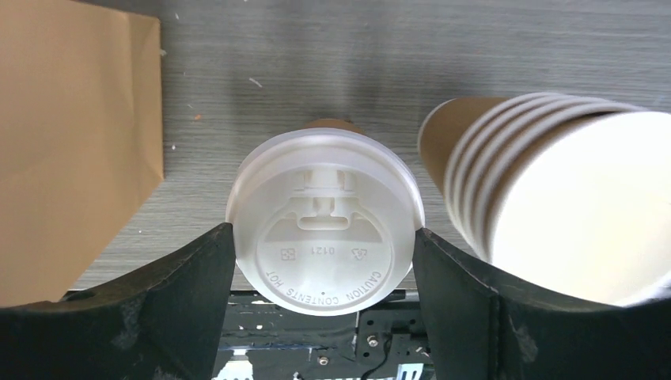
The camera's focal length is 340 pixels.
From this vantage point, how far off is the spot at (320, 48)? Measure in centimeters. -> Approximately 23.0cm
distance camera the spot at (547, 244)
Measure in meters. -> Approximately 0.131m
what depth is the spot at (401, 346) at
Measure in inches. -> Approximately 12.9in
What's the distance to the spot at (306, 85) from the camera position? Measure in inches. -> Approximately 9.4in
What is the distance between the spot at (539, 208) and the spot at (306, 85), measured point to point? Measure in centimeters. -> Approximately 16.8cm
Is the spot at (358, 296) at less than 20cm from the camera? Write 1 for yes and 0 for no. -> 1
